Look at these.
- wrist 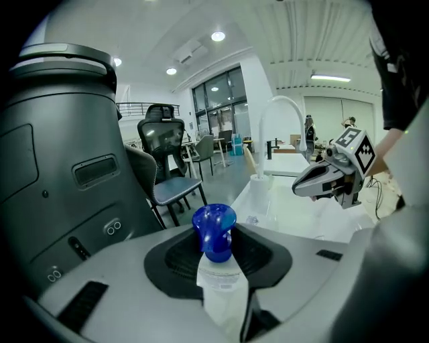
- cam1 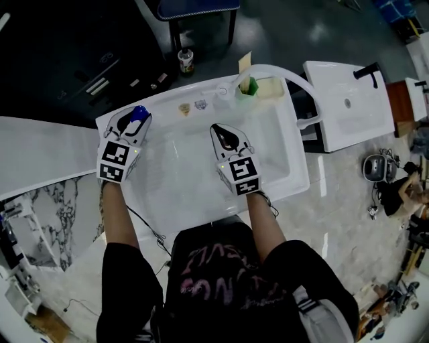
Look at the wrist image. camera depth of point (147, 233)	29.5 centimeters
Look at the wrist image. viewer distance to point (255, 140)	419.1 centimeters
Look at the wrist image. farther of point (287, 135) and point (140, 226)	point (287, 135)
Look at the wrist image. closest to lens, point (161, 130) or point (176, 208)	point (161, 130)
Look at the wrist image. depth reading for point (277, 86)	267.4 centimeters
